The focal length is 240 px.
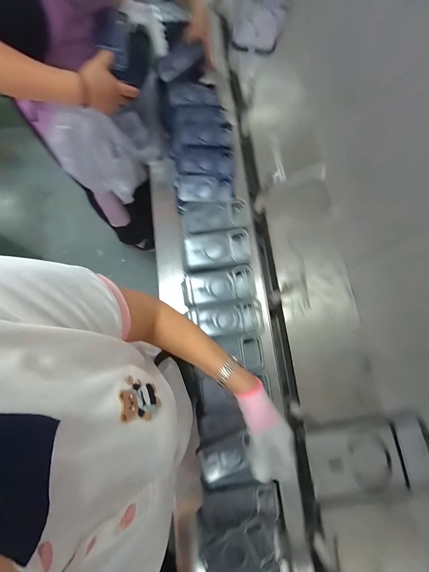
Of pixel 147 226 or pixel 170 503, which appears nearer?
pixel 170 503

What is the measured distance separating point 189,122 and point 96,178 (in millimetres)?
318

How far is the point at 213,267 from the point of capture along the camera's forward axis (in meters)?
0.559

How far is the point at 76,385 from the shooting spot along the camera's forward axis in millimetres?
184

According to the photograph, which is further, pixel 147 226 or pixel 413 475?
pixel 147 226

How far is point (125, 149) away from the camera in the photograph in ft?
2.434

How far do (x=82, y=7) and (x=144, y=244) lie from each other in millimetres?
977

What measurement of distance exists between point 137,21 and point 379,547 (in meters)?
1.506

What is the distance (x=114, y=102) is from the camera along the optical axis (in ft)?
2.028

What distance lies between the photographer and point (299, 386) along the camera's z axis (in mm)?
648

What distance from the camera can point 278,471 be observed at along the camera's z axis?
0.368 metres

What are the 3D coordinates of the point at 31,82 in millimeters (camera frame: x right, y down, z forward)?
(-402, -444, 526)

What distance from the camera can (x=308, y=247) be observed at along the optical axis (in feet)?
2.371

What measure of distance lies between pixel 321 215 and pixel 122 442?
2.385 feet

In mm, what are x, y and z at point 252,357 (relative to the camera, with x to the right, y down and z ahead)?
(86, 164, 540)

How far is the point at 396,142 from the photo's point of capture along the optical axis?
0.584 metres

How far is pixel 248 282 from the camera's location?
564 mm

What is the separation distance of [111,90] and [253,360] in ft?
2.402

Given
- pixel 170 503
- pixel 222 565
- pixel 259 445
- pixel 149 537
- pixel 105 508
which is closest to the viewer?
pixel 105 508

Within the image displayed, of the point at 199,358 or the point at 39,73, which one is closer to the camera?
the point at 199,358

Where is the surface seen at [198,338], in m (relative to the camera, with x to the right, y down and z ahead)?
(-0.026, 0.084, 0.374)

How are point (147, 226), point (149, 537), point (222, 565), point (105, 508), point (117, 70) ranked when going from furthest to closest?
point (147, 226) → point (117, 70) → point (222, 565) → point (149, 537) → point (105, 508)

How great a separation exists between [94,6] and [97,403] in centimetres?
86.1
